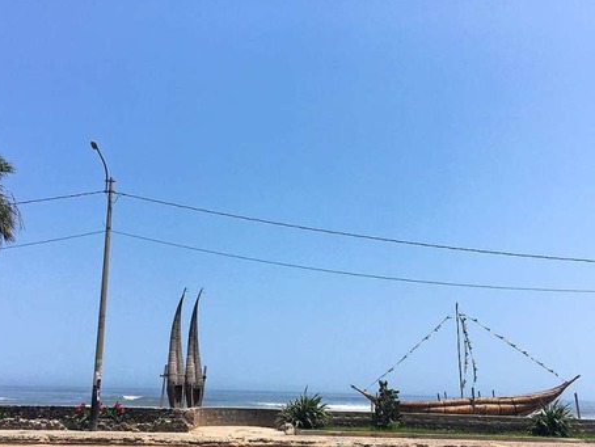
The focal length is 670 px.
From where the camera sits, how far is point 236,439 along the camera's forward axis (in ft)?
57.4

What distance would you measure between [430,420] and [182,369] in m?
9.00

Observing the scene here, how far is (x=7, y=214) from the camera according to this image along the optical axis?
2307 cm

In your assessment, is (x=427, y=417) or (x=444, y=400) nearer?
(x=427, y=417)

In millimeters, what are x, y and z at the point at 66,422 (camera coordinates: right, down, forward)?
(-7229, 6230, 20624)

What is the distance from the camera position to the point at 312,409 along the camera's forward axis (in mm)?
22276

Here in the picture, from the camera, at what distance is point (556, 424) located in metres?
21.2

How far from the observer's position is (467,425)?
2231 cm

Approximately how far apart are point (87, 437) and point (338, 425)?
876cm

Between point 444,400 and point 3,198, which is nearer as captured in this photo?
point 3,198

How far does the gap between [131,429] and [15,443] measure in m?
4.32

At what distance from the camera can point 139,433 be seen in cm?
1964

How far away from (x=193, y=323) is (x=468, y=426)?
10.8 metres

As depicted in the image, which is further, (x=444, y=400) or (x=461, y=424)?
(x=444, y=400)

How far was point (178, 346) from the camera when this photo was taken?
2470 centimetres

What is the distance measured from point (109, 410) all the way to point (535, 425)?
541 inches

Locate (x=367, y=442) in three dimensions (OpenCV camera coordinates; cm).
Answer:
(189, 592, 1802)

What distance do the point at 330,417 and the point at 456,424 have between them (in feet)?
13.8

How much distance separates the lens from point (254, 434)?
1979 centimetres

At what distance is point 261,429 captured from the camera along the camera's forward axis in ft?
74.4

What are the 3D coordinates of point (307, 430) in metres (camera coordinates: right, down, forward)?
(0.30, 6.36, 20.42)
